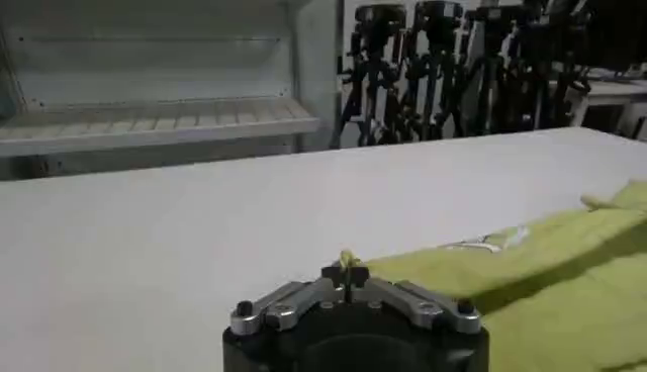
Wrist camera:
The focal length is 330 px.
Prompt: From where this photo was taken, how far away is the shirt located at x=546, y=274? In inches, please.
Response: 10.7 in

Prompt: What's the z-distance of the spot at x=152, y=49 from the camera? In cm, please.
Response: 112.0 cm

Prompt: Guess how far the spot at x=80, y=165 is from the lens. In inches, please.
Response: 45.4 in

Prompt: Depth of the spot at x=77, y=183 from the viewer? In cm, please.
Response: 45.5 cm

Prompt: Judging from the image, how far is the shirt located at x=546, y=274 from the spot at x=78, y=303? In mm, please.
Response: 374 mm

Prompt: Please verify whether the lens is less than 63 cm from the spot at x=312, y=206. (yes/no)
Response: yes

